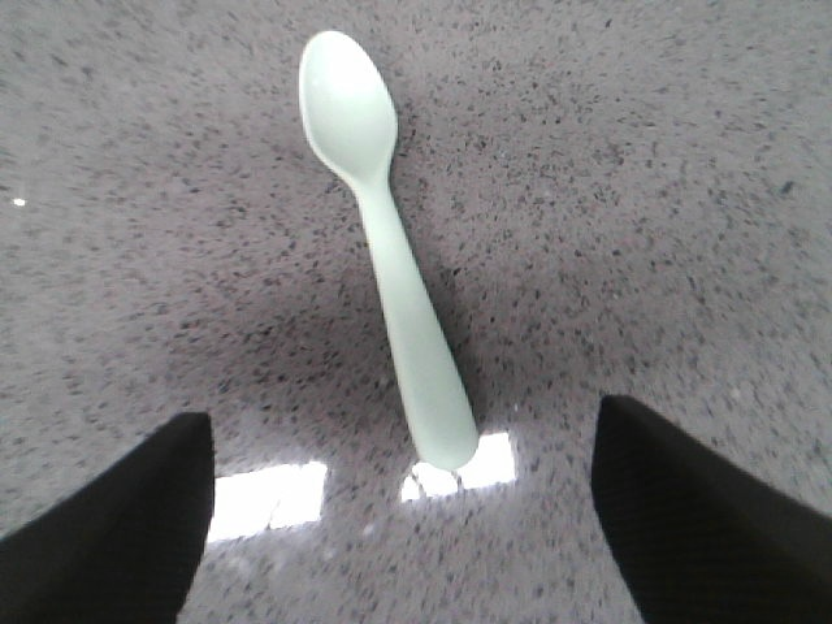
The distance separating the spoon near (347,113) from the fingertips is 14.3 centimetres.
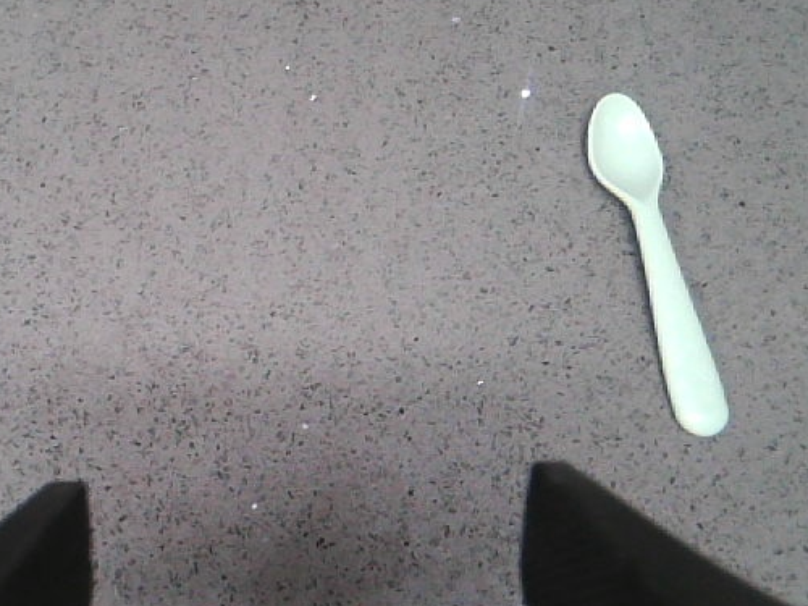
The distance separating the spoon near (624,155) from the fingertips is 30.6 centimetres.
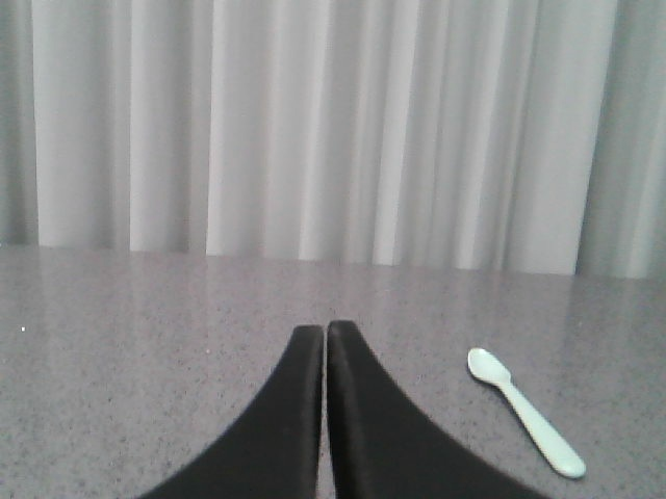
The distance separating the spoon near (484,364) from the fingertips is 38.6 centimetres.
